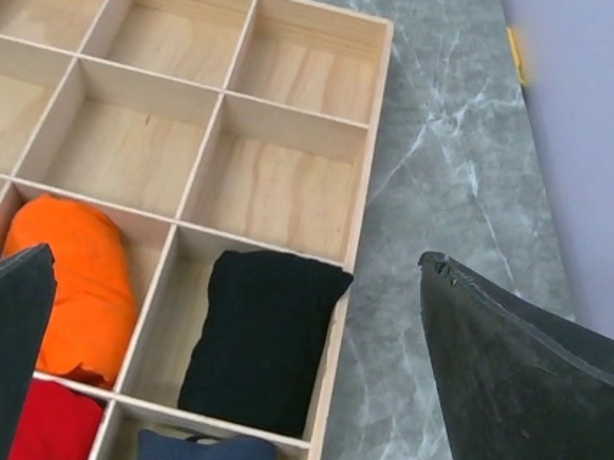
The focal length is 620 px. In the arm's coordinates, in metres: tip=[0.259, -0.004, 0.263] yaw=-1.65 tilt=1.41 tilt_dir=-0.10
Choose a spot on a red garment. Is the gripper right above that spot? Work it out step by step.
Red garment: at (60, 414)
Where the gripper would land: (214, 422)
Error right in the image ~ -0.079 m
Error up in the image ~ 0.003 m
Image right, in the arm's axes = (cos(yaw), sin(yaw)) = (cos(-1.65), sin(-1.65)) = (-0.079, -0.997)
Image up, in the arm's axes = (-sin(yaw), cos(yaw)) = (0.997, -0.079)
Move = error right * image right + error up * image up = -0.079 * (-0.079, -0.997) + 0.003 * (0.997, -0.079) = (0.009, 0.079) m
Goal = tip + move = (0.259, -0.004) + (0.009, 0.079) = (0.268, 0.075) m
Length of the move = sqrt(0.009**2 + 0.079**2) = 0.080 m
Lined up (within 0.02 m)? 0.080 >= 0.02, so no
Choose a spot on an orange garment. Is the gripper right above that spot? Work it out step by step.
Orange garment: at (91, 326)
Where the gripper would land: (214, 422)
Error right in the image ~ -0.071 m
Error up in the image ~ 0.052 m
Image right, in the arm's axes = (cos(yaw), sin(yaw)) = (cos(-1.65), sin(-1.65)) = (-0.079, -0.997)
Image up, in the arm's axes = (-sin(yaw), cos(yaw)) = (0.997, -0.079)
Move = error right * image right + error up * image up = -0.071 * (-0.079, -0.997) + 0.052 * (0.997, -0.079) = (0.057, 0.067) m
Goal = tip + move = (0.259, -0.004) + (0.057, 0.067) = (0.316, 0.063) m
Length of the move = sqrt(0.057**2 + 0.067**2) = 0.088 m
Lined up (within 0.02 m)? 0.088 >= 0.02, so no
